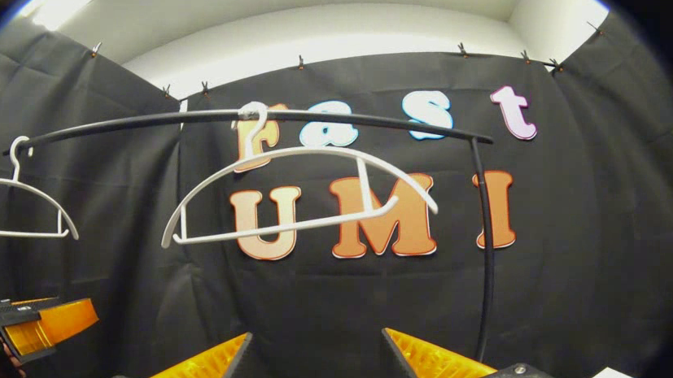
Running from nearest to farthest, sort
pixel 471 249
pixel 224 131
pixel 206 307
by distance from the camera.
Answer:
pixel 471 249 < pixel 206 307 < pixel 224 131

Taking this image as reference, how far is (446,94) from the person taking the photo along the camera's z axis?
899 millimetres

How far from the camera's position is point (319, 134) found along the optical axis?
3.341ft

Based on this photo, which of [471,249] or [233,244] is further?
[233,244]

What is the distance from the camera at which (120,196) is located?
0.810 meters

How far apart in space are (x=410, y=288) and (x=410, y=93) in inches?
31.82

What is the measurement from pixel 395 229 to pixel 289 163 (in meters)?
0.510

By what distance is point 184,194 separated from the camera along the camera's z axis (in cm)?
111.0

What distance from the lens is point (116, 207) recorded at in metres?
0.782

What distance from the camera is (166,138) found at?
1.096 meters

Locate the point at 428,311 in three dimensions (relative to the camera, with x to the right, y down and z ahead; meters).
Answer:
(0.316, 0.448, 0.737)

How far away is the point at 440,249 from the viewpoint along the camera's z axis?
787 millimetres

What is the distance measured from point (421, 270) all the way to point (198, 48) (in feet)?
7.978

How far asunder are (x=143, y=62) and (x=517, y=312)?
10.908 ft

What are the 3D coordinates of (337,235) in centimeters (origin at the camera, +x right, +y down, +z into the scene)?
(0.4, 18.1, 88.9)

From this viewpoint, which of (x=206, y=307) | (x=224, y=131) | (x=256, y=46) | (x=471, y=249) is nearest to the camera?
(x=471, y=249)

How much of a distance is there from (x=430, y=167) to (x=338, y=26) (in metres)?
1.480

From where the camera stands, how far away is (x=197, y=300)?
96.9cm

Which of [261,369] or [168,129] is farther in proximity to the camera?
[168,129]

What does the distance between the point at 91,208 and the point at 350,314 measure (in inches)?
42.50

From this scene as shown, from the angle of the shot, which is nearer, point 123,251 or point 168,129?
point 123,251

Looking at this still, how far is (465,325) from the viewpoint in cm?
68.9

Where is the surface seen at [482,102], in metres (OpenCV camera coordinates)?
(0.567, -0.388, 0.851)
